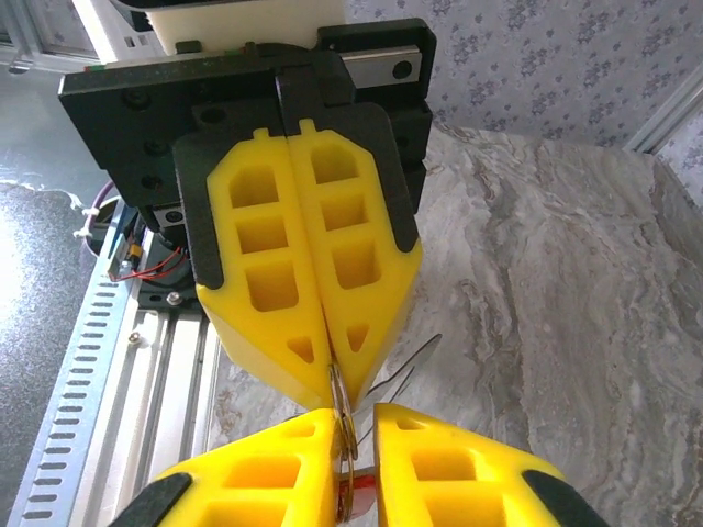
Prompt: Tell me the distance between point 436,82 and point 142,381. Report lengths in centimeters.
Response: 59.7 cm.

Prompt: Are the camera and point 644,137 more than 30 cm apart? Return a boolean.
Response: True

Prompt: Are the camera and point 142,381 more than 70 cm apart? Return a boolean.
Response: False

